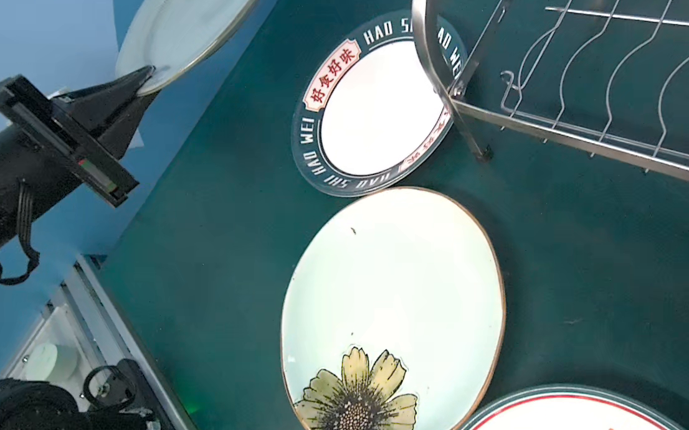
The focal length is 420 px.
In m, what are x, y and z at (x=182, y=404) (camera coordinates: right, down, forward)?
(-0.157, 0.179, 0.460)

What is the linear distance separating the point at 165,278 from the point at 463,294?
15.25 inches

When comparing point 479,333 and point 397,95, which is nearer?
point 479,333

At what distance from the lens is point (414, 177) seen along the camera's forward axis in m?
0.386

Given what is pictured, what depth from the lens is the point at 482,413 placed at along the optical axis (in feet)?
0.846

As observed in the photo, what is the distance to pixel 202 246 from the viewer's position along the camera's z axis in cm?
53.8

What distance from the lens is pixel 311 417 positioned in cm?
33.9

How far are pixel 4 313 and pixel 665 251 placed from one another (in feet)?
2.564

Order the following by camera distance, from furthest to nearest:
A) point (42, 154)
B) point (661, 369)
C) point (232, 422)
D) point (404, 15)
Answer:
point (404, 15) → point (232, 422) → point (42, 154) → point (661, 369)

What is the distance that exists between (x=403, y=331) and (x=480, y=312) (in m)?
0.070

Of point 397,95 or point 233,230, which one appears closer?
point 397,95

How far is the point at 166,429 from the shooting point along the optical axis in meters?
0.443

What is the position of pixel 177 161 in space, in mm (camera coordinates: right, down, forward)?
(-220, -67, 643)

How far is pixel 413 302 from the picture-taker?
335 mm

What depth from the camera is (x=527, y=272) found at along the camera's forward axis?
29.0 cm

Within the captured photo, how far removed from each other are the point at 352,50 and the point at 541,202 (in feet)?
0.909

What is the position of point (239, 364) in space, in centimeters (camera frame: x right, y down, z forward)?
(-9.7, 13.5, 43.2)

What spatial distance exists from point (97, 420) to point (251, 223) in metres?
0.211

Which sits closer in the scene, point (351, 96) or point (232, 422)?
point (232, 422)

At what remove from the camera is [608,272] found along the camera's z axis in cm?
25.5

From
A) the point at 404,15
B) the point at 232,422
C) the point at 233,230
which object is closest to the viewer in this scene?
the point at 232,422

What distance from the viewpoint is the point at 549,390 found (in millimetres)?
239

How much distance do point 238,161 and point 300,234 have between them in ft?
0.524
